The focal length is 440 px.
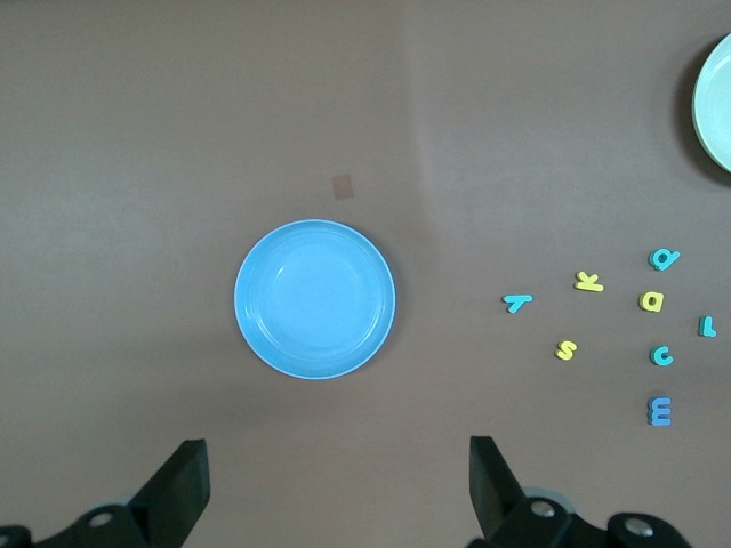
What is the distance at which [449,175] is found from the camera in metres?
0.56

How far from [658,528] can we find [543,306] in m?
0.50

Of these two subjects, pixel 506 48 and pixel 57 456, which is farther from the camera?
pixel 57 456

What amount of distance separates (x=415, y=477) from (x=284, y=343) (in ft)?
0.81

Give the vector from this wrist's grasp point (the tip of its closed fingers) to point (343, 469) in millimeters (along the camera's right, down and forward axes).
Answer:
(-24, 189, 417)

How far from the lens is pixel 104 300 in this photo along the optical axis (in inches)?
22.64

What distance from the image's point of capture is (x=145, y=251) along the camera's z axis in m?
0.57

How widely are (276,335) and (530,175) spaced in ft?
1.24

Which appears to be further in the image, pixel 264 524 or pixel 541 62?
pixel 264 524

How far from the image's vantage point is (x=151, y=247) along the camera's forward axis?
1.868ft

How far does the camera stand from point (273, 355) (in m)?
0.56

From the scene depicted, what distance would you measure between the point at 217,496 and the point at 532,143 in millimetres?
616

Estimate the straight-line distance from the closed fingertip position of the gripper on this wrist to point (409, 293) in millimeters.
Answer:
409

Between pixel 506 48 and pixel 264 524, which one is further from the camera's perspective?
pixel 264 524

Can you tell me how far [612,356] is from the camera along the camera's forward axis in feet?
1.85

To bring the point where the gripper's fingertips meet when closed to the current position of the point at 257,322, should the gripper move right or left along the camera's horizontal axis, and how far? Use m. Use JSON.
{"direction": "left", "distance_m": 0.131}

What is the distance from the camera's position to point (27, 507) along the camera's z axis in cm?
59.3

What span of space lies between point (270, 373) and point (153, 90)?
0.39m

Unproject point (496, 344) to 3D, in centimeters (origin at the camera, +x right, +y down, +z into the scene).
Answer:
(16.3, 8.4, 56.7)

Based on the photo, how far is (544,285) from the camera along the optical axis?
56.2 centimetres

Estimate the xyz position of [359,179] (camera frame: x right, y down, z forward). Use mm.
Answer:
(-13, -125, 559)

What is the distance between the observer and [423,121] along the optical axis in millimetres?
553

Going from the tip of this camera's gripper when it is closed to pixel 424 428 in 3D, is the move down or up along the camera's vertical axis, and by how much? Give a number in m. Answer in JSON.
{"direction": "down", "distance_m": 0.133}

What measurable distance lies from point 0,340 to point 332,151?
50.5cm

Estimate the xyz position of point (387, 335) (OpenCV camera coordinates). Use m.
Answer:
(0.024, 0.072, 0.569)
